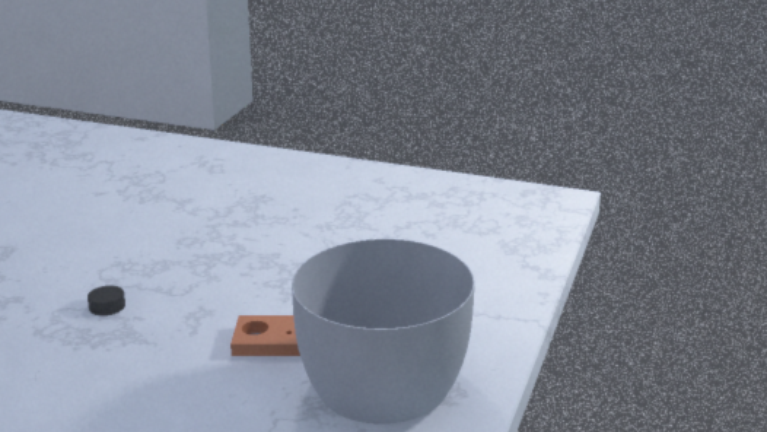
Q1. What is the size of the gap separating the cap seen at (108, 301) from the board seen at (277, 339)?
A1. 11.3 cm

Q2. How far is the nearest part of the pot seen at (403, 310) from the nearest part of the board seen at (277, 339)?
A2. 1.9 cm

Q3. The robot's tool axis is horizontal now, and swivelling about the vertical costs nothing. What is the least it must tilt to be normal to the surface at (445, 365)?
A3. 8°

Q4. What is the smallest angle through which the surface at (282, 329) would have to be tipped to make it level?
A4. 1°

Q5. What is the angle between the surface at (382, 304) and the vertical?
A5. 12°

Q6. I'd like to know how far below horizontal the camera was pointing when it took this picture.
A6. 26°

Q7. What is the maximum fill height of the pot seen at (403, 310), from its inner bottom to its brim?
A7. 9.4 cm

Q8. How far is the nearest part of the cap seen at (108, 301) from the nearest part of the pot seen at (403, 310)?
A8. 20.0 cm

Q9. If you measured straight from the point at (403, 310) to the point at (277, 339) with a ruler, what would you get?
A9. 11.0 cm

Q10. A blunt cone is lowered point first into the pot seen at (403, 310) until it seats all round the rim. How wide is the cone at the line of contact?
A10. 14.2 cm

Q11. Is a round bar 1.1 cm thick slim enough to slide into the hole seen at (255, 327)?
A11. Yes

